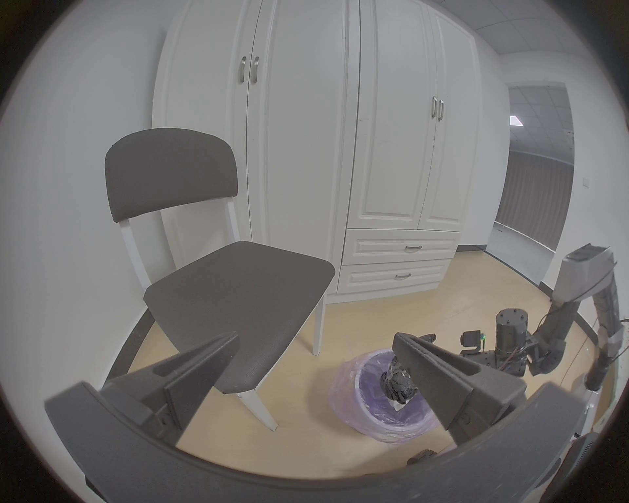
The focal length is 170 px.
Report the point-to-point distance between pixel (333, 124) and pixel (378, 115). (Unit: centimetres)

19 cm

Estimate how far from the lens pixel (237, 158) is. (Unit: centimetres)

53 cm

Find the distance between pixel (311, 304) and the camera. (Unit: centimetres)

33 cm

